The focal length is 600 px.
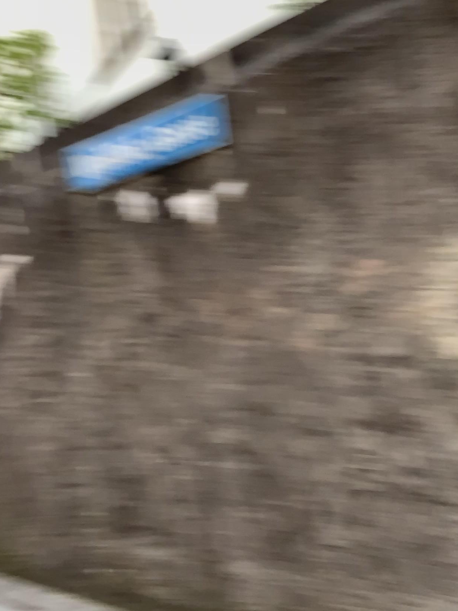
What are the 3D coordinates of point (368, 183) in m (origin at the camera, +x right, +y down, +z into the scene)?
(0.48, -0.42, 2.08)

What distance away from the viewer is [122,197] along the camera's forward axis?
8.92 ft

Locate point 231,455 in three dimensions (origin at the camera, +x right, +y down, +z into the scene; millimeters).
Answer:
(10, 595, 2370)

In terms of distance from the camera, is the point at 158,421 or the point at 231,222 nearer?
the point at 231,222

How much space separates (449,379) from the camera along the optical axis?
1.91 m

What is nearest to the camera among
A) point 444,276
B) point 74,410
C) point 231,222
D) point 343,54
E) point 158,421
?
point 444,276

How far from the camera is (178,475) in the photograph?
252cm

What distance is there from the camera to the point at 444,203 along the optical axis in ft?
6.35

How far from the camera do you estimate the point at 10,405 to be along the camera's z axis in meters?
3.15

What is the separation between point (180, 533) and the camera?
2.50 m

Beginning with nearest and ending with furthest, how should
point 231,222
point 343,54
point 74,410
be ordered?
point 343,54 < point 231,222 < point 74,410

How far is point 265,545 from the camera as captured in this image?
2276mm

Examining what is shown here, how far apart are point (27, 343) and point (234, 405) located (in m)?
1.29

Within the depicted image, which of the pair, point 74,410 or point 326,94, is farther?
point 74,410

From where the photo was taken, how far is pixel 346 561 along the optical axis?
82.2 inches

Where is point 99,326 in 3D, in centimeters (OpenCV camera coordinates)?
(-60, 10, 279)

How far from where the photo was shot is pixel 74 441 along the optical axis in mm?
2872

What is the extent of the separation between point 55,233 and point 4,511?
59.2 inches

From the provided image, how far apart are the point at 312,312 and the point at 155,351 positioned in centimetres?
76

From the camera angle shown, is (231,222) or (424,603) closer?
(424,603)

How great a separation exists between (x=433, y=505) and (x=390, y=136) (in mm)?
1220

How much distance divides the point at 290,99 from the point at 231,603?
196cm

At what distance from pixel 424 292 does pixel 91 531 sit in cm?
189
